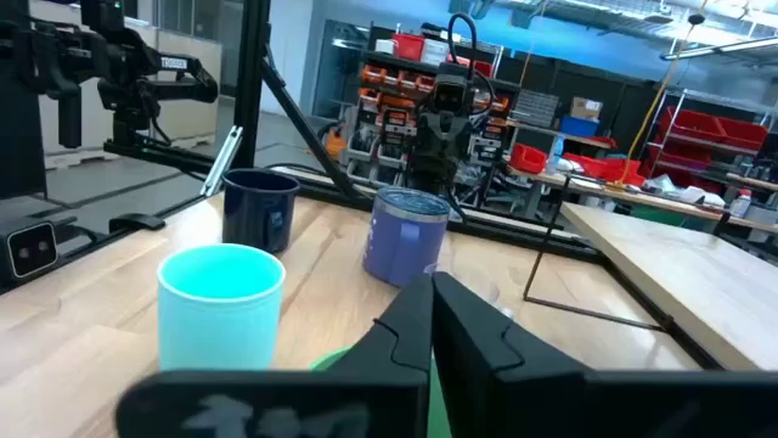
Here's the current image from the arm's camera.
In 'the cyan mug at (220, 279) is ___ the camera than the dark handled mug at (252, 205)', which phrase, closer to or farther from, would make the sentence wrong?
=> farther from
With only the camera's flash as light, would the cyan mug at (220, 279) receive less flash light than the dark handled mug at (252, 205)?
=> no
